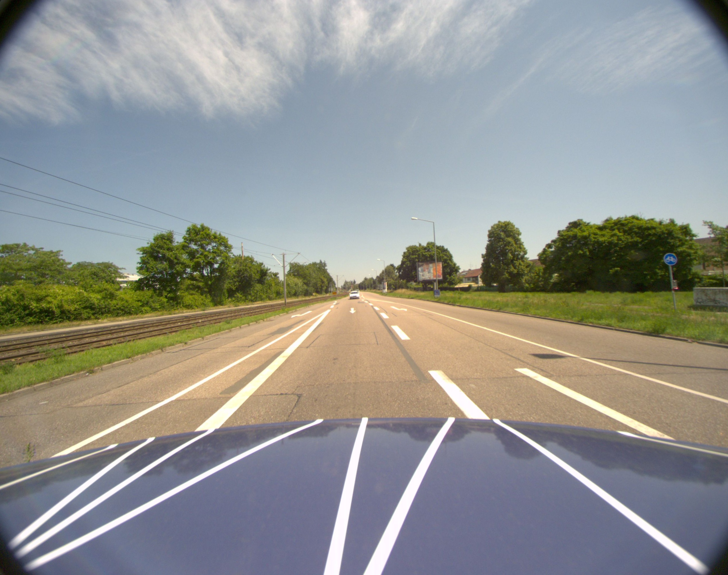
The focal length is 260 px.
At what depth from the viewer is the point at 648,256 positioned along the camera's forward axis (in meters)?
29.8

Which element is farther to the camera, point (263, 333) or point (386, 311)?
point (386, 311)

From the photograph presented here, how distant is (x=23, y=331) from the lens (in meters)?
15.9

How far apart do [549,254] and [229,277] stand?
52.3m

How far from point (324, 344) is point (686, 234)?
4545 cm

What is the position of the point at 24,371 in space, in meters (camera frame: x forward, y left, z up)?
(6.47, 8.64, -2.06)

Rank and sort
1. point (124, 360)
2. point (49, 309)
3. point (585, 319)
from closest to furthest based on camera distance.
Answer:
point (124, 360)
point (585, 319)
point (49, 309)

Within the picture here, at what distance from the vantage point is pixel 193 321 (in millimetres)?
18908

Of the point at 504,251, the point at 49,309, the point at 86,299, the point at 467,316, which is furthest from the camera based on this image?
the point at 504,251

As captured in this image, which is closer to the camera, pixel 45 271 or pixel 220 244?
pixel 220 244

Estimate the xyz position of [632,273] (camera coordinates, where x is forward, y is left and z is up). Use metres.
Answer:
(30.45, -31.78, 2.01)

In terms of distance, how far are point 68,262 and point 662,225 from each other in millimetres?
104072

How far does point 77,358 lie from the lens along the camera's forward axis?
795cm

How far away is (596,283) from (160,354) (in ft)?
166

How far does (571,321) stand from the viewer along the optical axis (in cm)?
1060

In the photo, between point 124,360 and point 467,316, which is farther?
point 467,316

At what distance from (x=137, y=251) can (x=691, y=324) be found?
40.0 metres

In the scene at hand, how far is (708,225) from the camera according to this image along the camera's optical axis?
24671 millimetres

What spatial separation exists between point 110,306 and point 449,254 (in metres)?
68.7

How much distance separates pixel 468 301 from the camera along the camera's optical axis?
978 inches

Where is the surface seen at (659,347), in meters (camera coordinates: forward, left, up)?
(6.78, -7.81, -1.51)

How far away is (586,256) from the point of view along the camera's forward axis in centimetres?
3275

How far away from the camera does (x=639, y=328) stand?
8559 mm
